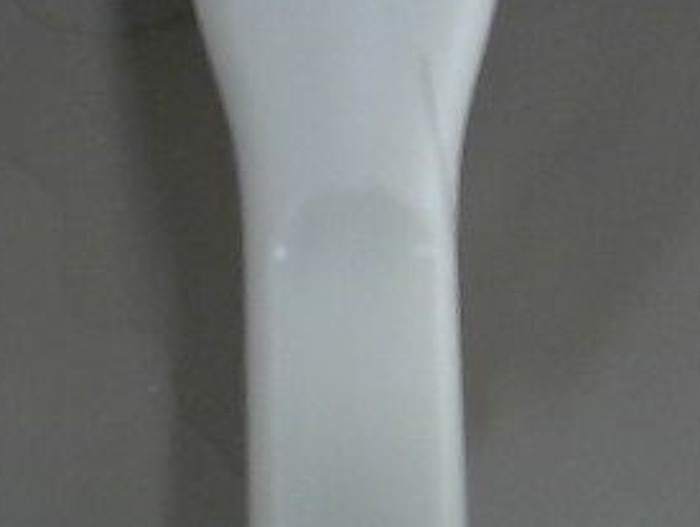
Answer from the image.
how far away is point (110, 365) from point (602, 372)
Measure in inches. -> About 3.1 in.
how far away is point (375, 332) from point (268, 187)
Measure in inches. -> About 0.8 in.
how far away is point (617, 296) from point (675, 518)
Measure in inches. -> About 1.6 in.
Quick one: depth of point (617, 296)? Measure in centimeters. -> It's 19.3 cm away.
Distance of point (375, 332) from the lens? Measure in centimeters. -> I'd estimate 13.5 cm.
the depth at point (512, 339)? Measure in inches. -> About 7.6 in from the camera.
